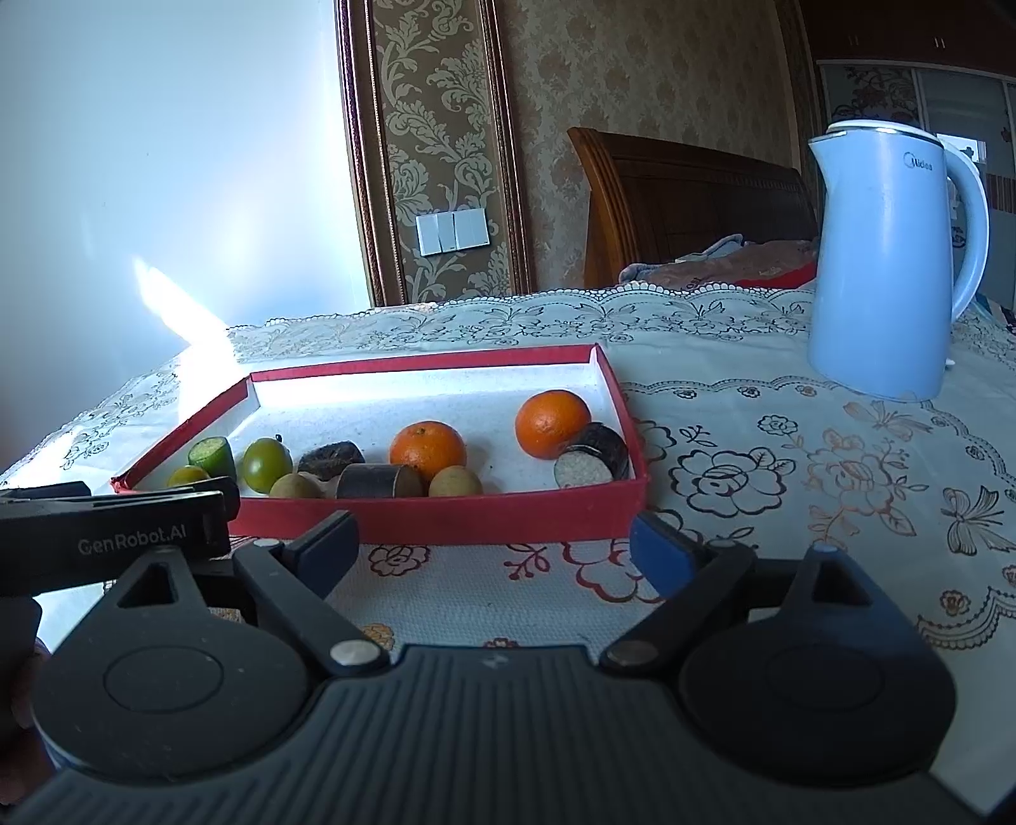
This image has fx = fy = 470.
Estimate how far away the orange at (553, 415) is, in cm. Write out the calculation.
Real size ≈ 4.3 cm
Endpoints: (523, 448), (574, 394)
Apparent size = √((574 − 523)² + (448 − 394)²) = 74 px
Depth = focal length × real size ÷ apparent size = 470 × 4.3 ÷ 74 = 27.3 cm
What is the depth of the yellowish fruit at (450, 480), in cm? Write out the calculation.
Real size ≈ 2.4 cm
Endpoints: (430, 482), (478, 479)
Apparent size = √((478 − 430)² + (482 − 479)²) = 48 px
Depth = focal length × real size ÷ apparent size = 470 × 2.4 ÷ 48 = 23.5 cm
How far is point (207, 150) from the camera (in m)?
0.723
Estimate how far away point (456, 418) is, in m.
0.344
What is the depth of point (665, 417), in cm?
31.1
